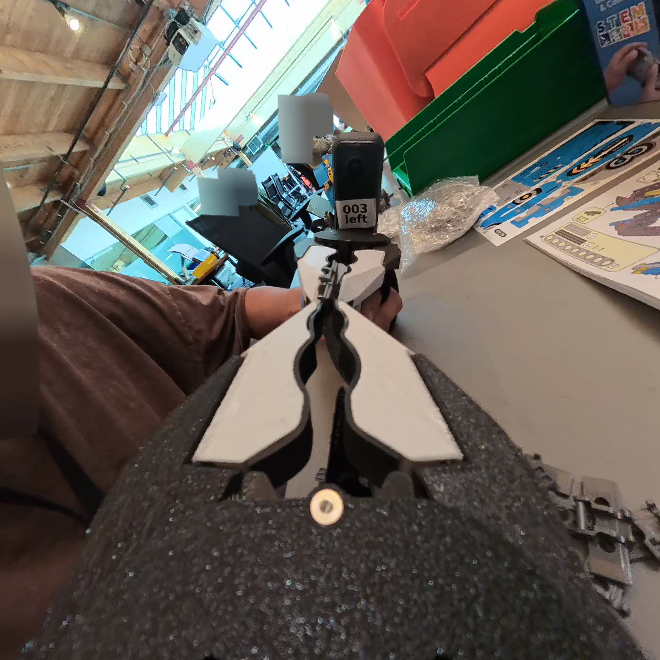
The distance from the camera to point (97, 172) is 174 inches.
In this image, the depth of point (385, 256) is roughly 9 inches.
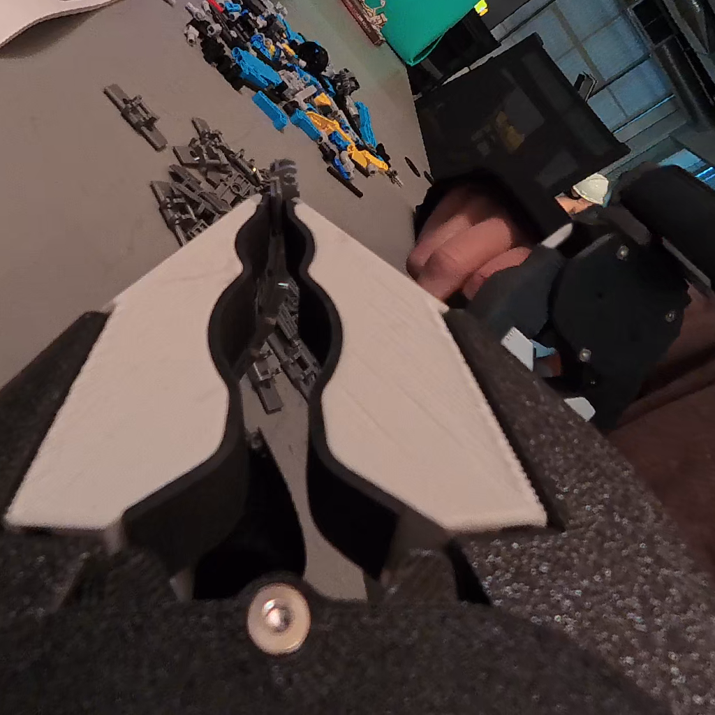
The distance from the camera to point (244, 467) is 3 inches.
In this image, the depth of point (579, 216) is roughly 9 inches.
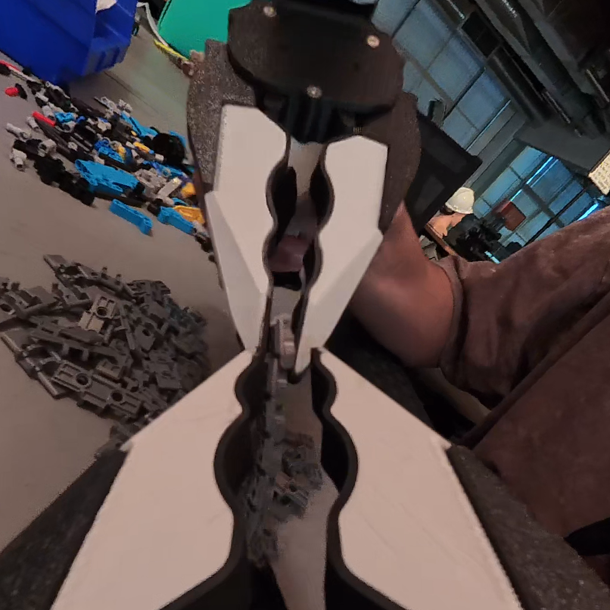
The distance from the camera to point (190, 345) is 11 inches.
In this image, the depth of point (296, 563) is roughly 8 inches.
